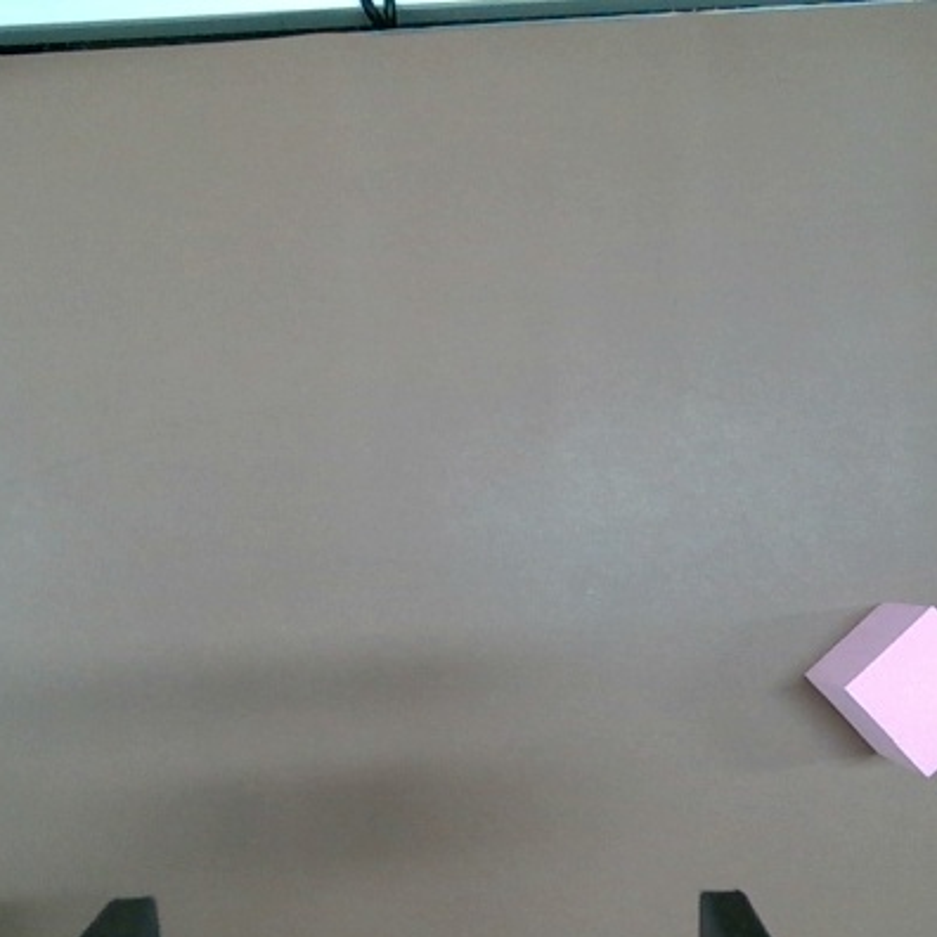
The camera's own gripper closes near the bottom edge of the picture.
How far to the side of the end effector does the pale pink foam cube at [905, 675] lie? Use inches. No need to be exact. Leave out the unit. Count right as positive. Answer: 8
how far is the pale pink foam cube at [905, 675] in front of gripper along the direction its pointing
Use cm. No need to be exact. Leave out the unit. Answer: 27
